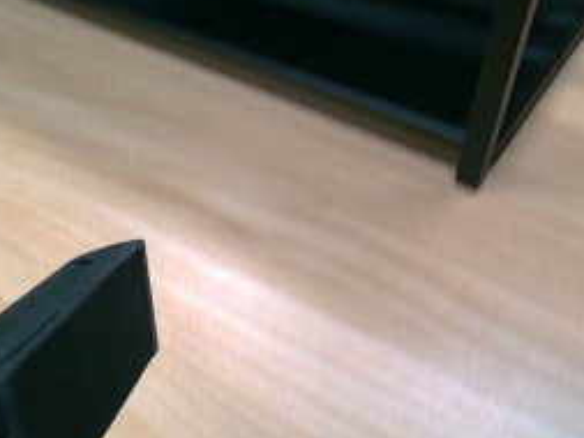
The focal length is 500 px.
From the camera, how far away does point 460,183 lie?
0.254m

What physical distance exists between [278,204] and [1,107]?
192 mm

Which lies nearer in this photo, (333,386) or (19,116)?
(333,386)

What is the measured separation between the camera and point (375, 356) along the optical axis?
7.69 inches

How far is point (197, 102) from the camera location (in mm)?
314

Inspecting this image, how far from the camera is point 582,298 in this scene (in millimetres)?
205

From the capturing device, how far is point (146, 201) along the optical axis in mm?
260

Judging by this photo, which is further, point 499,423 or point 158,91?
point 158,91

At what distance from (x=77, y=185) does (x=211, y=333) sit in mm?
119

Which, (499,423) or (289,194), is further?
(289,194)

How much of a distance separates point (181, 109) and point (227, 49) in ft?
0.154

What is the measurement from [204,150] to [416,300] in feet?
0.472

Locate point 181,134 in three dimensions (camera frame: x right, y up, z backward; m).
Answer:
(-0.062, 0.048, -0.294)

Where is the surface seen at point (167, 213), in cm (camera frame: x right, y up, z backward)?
(-6.0, 0.3, -25.4)

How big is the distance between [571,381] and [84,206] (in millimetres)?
234

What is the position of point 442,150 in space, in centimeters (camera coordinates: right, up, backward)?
(8.0, 3.6, -26.1)

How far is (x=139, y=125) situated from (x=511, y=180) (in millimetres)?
211

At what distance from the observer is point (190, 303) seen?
218 millimetres

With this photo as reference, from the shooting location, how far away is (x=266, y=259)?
0.231 m

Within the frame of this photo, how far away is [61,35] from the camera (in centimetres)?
37.8

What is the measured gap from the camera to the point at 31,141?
297 millimetres
